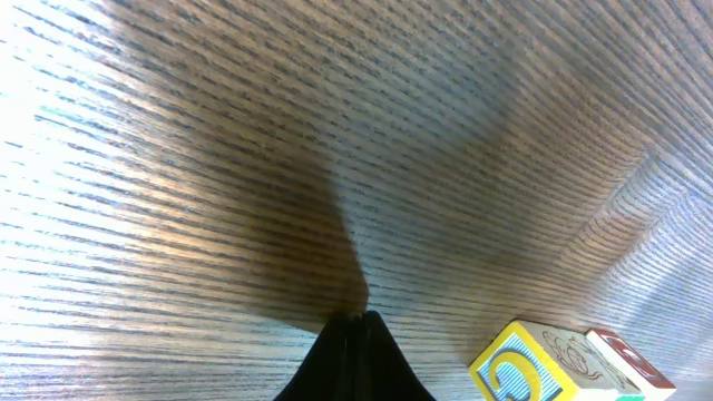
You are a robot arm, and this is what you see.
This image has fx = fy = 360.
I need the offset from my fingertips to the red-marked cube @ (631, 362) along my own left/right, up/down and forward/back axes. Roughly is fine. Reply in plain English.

To bring the fingertips to the red-marked cube @ (631, 362), the gripper must move 11 centimetres right, 5 centimetres down and 3 centimetres forward.

